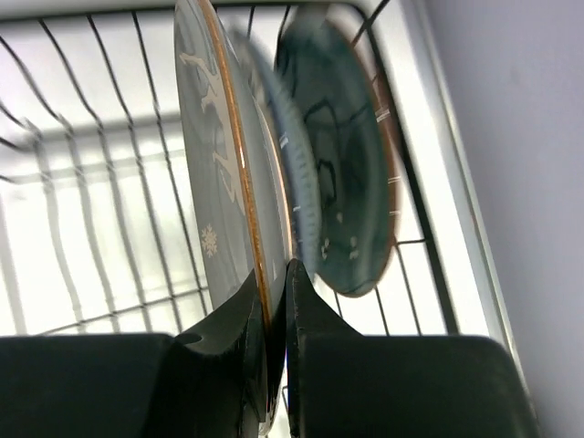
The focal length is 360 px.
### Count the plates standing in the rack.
There are three plates in the rack.

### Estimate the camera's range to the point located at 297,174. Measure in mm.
179 millimetres.

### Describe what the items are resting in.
They are standing in a dark wire rack.

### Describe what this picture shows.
A black gripper is at a grey plate with a brown rim, which stands upright in a dark wire rack beside other plates.

